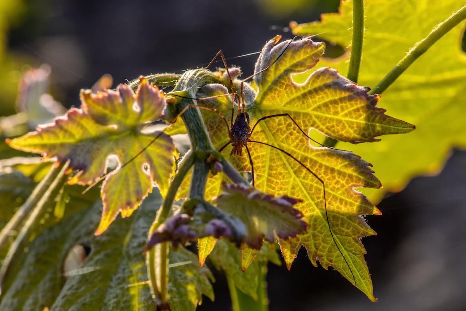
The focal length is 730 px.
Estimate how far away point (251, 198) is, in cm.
11.6
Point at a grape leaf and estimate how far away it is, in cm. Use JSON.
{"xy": [329, 165], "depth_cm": 14.8}
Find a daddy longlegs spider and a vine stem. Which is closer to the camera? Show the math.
Daddy longlegs spider: pixel (245, 131), depth ≈ 14.6 cm
Vine stem: pixel (185, 166), depth ≈ 12.2 cm
Comparison: 12.2 < 14.6
Closer to the camera: vine stem
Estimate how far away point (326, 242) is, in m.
0.15
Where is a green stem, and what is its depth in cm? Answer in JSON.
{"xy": [163, 248], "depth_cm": 11.4}
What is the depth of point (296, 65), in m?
0.15
